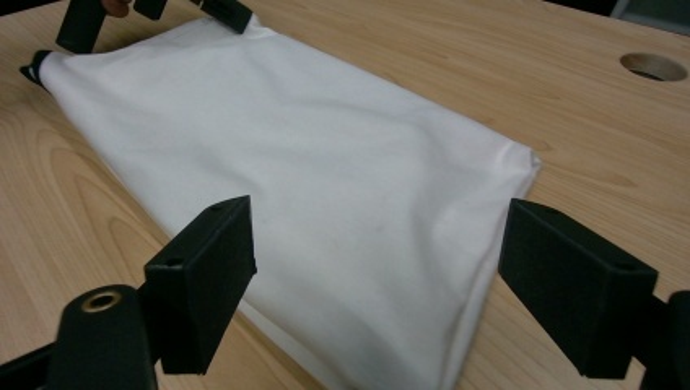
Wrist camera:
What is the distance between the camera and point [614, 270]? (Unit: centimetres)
6.4 cm
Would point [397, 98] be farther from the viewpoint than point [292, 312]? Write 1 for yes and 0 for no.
1
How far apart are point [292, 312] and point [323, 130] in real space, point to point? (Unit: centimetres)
11.6 cm
